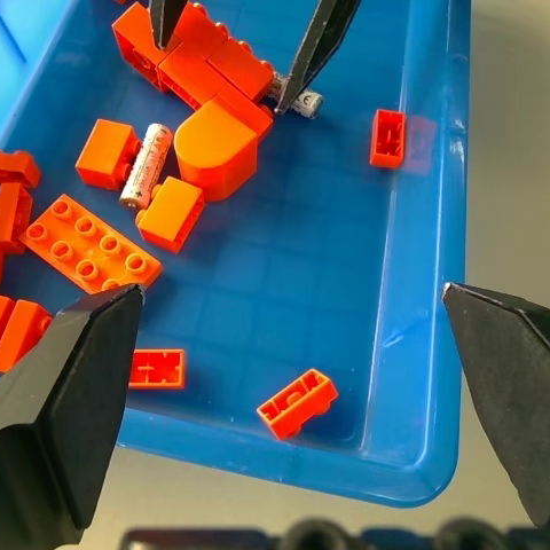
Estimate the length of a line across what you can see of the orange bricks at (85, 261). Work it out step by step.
True size ≈ 2.8 cm
Endpoints: (72, 280), (110, 226)
Size in pixels = √((110 − 72)² + (280 − 226)²) = 66 px
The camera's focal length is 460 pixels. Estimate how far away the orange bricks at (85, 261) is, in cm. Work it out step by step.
Distance = focal length × true size / size in pixels = 460 × 2.8 / 66 = 19.5 cm
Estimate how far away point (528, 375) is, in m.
0.07
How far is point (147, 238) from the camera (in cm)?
20.2
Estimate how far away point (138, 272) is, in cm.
18.9
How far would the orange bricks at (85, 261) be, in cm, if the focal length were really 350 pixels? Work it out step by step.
Distance = focal length × true size / size in pixels = 350 × 2.8 / 66 = 14.8 cm
